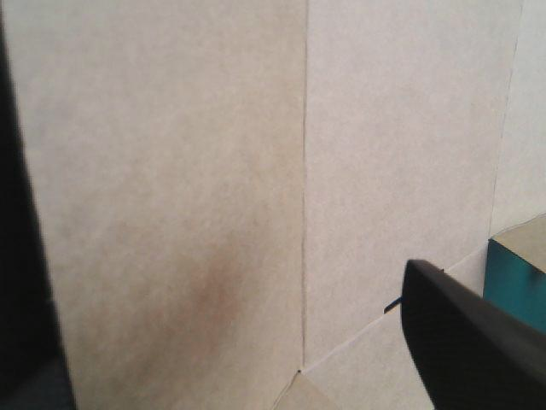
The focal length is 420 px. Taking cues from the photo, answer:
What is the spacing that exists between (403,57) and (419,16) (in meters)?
0.018

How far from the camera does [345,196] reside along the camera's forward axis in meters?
0.176

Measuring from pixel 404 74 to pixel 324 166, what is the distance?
0.057 metres

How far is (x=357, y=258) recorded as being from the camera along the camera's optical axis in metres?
0.194

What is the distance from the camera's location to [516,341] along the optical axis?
0.252 ft

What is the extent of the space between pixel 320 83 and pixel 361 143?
1.48 inches

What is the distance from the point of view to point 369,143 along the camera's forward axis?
177 mm

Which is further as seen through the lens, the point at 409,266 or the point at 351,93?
the point at 351,93

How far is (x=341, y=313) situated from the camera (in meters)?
0.198

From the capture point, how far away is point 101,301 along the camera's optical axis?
96 mm

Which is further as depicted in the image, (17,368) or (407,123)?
(407,123)

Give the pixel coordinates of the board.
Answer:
[255,170]

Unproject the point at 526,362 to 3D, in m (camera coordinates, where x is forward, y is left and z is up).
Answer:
(0.070, -0.042, -0.029)

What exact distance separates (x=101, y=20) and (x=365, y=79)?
4.05 inches

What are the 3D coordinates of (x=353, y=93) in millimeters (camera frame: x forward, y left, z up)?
(161, -32, 35)

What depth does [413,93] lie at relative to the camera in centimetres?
18.9

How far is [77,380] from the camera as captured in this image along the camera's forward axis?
8.2 centimetres

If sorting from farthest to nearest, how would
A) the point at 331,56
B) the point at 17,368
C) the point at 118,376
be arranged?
the point at 331,56 > the point at 118,376 > the point at 17,368
